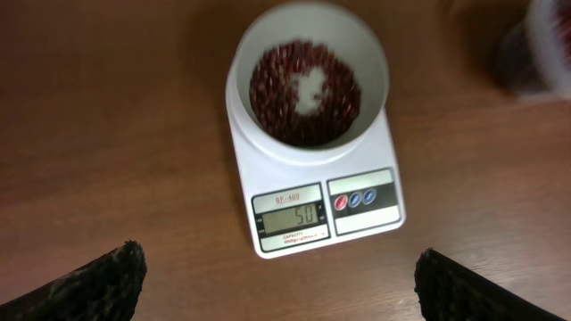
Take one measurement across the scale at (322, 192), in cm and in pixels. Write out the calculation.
Actual span ≈ 13.6 cm
Opposite edges: (233, 139), (384, 111)
Apparent span = √((384 - 233)² + (139 - 111)²) = 154 px
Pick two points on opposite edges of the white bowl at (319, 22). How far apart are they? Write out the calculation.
Actual span ≈ 12.0 cm
Opposite edges: (238, 48), (376, 117)
Apparent span = √((376 - 238)² + (117 - 48)²) = 154 px
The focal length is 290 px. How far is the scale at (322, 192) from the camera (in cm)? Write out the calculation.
Depth = focal length · actual span / apparent span = 290 · 13.6 / 154 = 25.6 cm
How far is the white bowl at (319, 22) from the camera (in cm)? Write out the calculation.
Depth = focal length · actual span / apparent span = 290 · 12.0 / 154 = 22.6 cm
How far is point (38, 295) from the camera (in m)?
0.062
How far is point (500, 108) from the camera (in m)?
0.328
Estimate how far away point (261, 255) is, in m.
0.274
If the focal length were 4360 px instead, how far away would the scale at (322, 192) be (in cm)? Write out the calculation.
Depth = focal length · actual span / apparent span = 4360 · 13.6 / 154 = 385.0 cm
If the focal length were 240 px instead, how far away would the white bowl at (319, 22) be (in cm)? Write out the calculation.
Depth = focal length · actual span / apparent span = 240 · 12.0 / 154 = 18.7 cm
